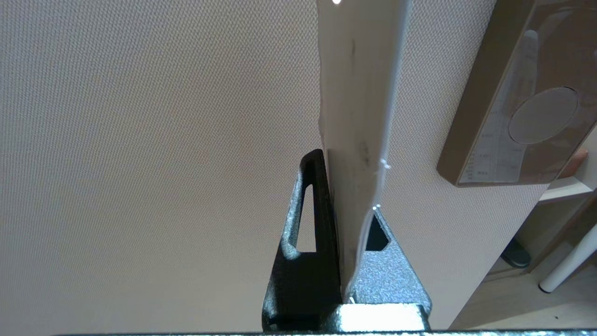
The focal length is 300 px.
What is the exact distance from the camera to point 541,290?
1.014 meters

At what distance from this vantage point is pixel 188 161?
6.45 inches

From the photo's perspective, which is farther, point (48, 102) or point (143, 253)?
point (143, 253)

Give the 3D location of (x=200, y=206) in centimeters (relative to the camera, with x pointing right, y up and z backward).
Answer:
(-6.0, -1.9, -18.7)

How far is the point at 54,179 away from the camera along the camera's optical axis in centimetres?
15.9

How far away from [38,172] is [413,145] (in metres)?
0.206

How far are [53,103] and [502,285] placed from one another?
4.202ft

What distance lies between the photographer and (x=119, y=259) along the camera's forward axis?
0.678 feet

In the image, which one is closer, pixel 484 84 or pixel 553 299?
pixel 484 84

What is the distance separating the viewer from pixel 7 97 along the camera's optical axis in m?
0.129

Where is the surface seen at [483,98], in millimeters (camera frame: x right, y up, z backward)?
(96, 41, -153)

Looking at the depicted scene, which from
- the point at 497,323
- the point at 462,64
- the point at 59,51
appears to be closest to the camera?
the point at 59,51

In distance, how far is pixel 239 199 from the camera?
18.7 cm

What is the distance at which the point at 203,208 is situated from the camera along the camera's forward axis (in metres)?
0.188

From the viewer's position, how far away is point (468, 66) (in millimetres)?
150

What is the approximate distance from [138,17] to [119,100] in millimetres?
39

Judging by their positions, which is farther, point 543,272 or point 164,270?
point 543,272

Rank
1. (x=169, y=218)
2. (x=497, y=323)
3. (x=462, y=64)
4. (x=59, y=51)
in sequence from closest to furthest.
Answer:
(x=59, y=51)
(x=462, y=64)
(x=169, y=218)
(x=497, y=323)

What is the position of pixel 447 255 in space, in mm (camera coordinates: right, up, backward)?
(130, -68, -260)

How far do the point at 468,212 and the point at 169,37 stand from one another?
0.226 m

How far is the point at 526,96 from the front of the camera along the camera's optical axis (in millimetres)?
149

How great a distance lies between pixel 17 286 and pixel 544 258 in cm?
137.0

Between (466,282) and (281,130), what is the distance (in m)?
0.259
